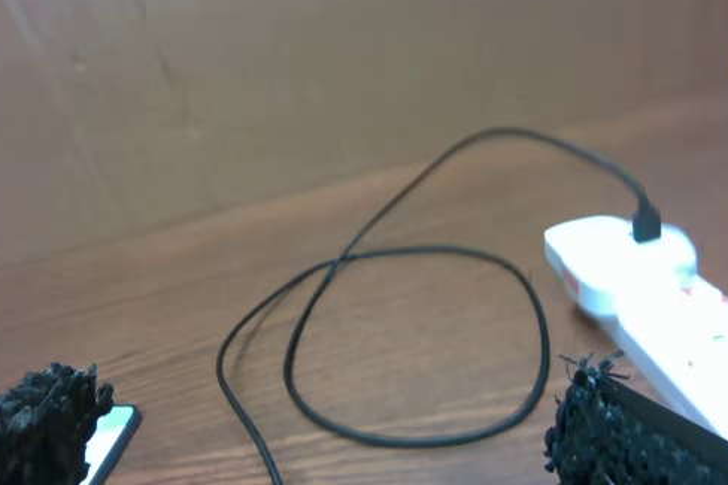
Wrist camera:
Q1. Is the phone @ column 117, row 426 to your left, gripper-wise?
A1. Yes.

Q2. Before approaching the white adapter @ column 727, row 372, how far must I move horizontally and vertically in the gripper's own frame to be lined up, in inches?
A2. You'd move 7.7 in right and 3.9 in down.

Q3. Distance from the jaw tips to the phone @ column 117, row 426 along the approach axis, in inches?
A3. Roughly 6.8 in ahead of the tips.

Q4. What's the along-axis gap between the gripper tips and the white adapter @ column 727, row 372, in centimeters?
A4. Around 11.4 cm to go.

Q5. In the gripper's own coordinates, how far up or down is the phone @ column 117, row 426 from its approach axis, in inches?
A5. It's 8.1 in down in the gripper's frame.

